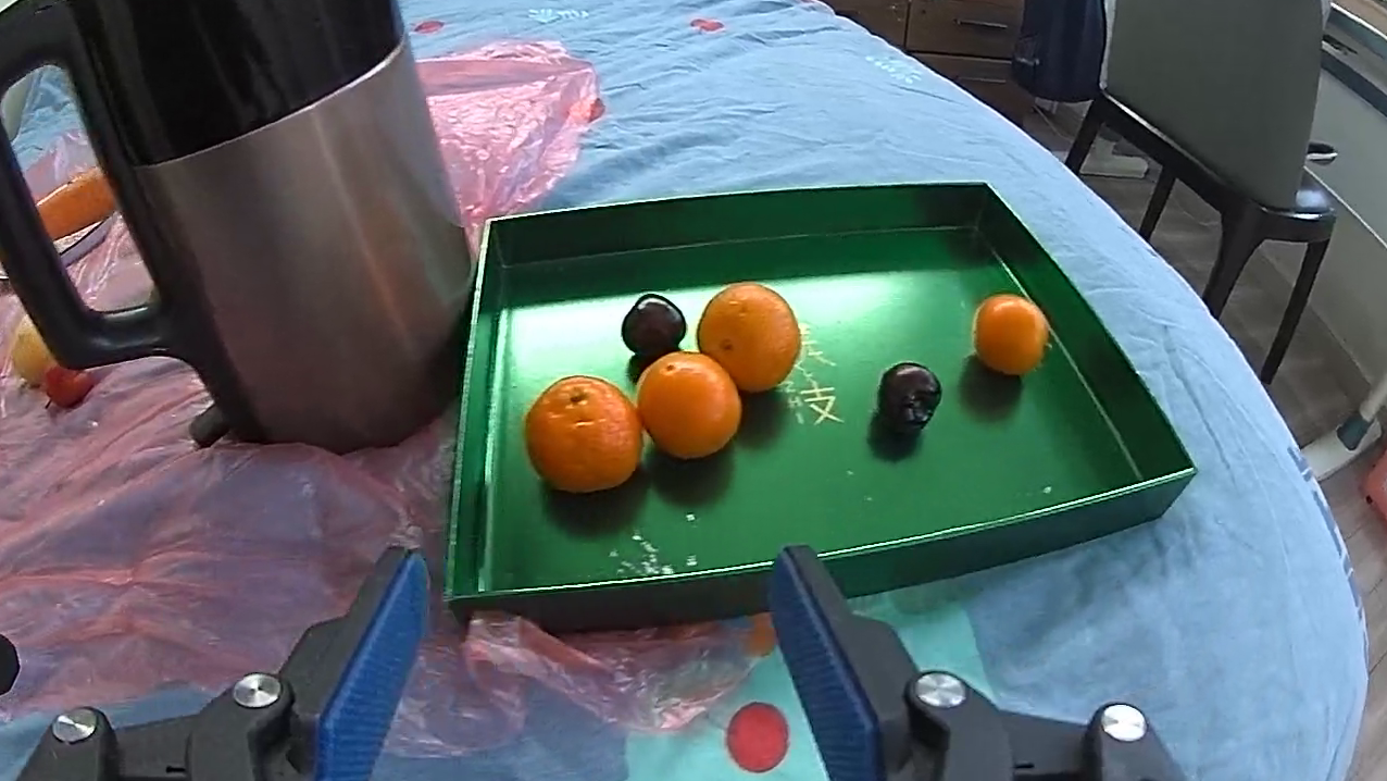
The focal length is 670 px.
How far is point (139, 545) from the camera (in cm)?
25.0
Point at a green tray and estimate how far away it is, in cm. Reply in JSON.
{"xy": [1066, 456], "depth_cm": 24.3}
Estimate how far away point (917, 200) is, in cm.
35.0
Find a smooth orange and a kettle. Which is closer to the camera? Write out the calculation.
Smooth orange: at (584, 425), depth ≈ 24.0 cm
Kettle: at (234, 52), depth ≈ 17.2 cm
Compare the depths: 17.2 < 24.0
Closer to the camera: kettle
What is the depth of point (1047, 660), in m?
0.182
